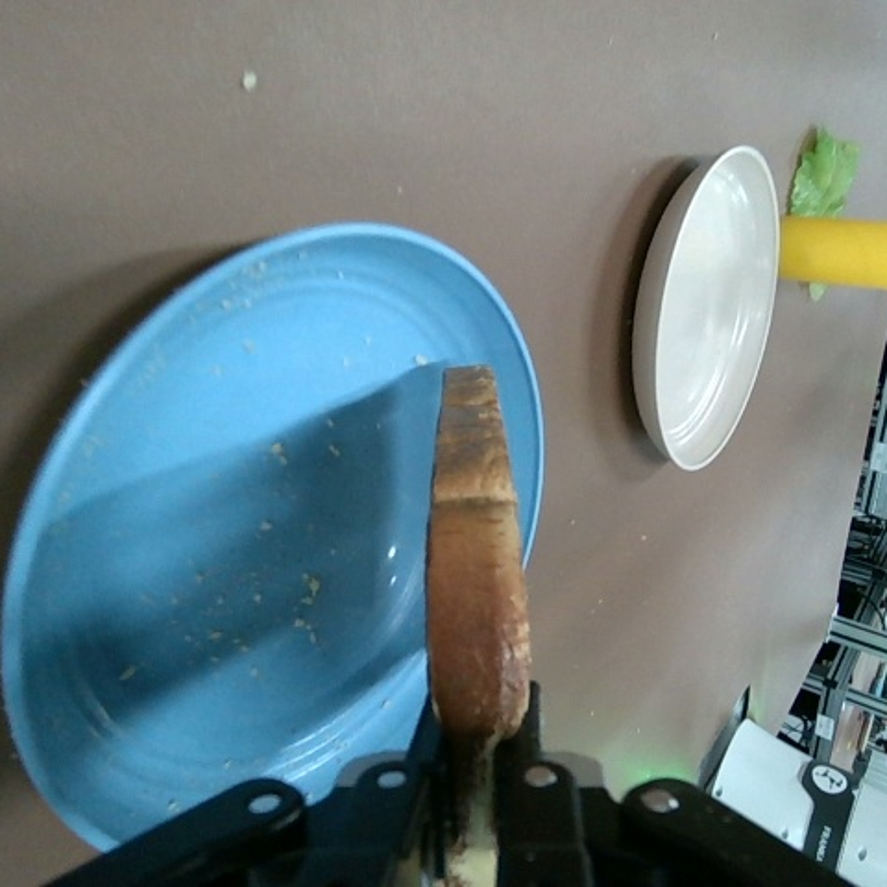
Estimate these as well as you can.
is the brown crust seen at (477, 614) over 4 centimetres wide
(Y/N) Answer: N
